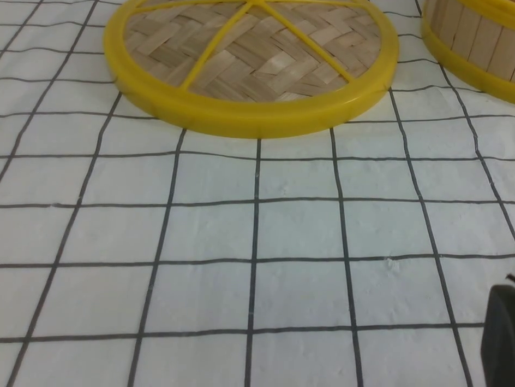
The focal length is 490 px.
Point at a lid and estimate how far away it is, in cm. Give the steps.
Position in the image: (250, 65)
Edge pixels: (109, 66), (395, 66)
Size in the image = 395 - 109 = 286 px
Real size ≈ 19.9 cm
Depth = focal length * real size / size in the image = 490 * 19.9 / 286 = 34.1 cm
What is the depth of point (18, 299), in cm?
22.4
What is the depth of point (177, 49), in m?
0.33
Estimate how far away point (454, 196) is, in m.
0.29
